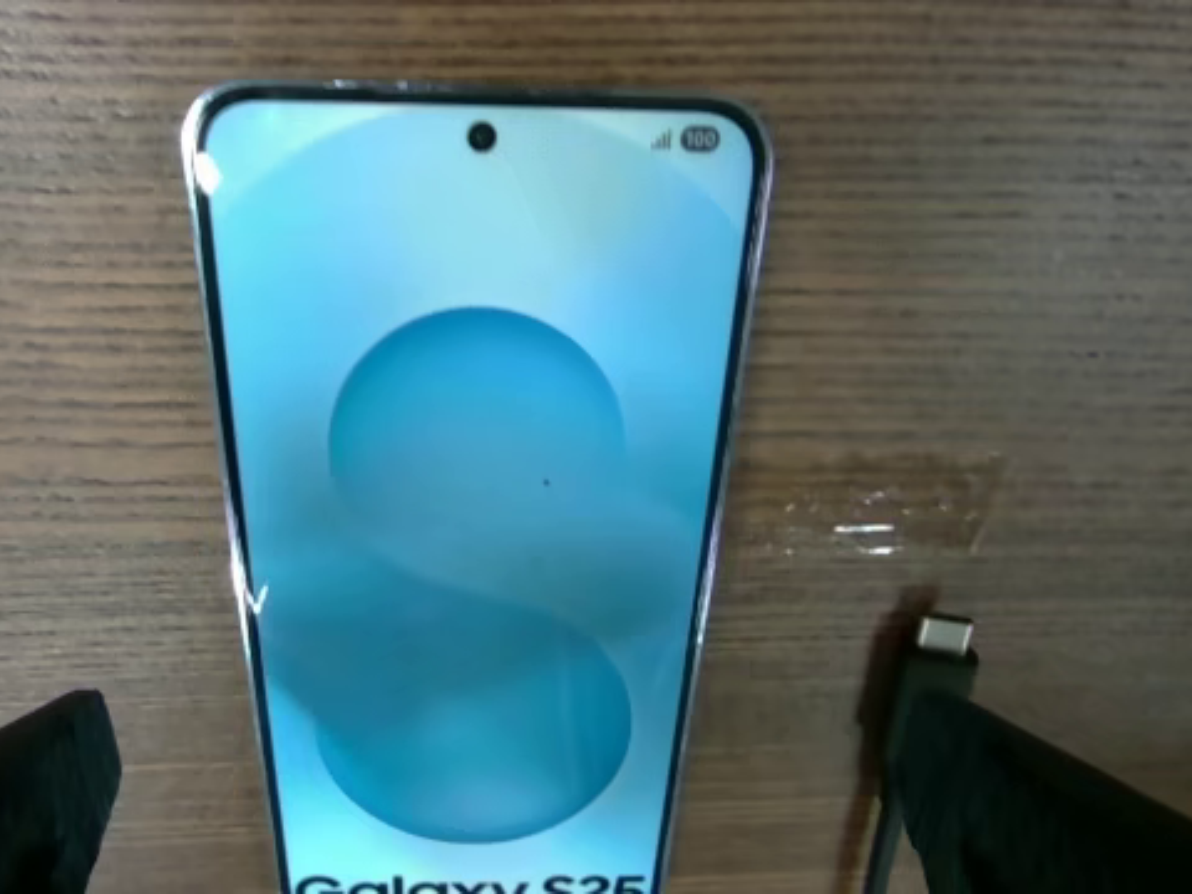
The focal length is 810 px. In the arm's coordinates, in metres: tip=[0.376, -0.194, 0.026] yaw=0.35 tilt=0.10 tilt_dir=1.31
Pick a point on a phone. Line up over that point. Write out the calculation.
Phone: pixel (480, 247)
Spot straight below the gripper: (494, 597)
Gap right in the picture ≈ -0.002 m
Gap up in the picture ≈ 0.053 m
Picture right, in the arm's axes = (cos(yaw), sin(yaw)) = (cos(0.35), sin(0.35)) = (0.939, 0.343)
Picture up, in the arm's axes = (-sin(yaw), cos(yaw)) = (-0.343, 0.939)
Move = gap right × picture right + gap up × picture up = -0.002 × (0.939, 0.343) + 0.053 × (-0.343, 0.939) = (-0.020, 0.049) m
Target = tip + move = (0.376, -0.194) + (-0.020, 0.049) = (0.356, -0.145) m
Distance to move = √((-0.020)² + 0.049²) = 0.053 m
Lined up already (within 0.02 m)? 0.053 ≥ 0.02, so no
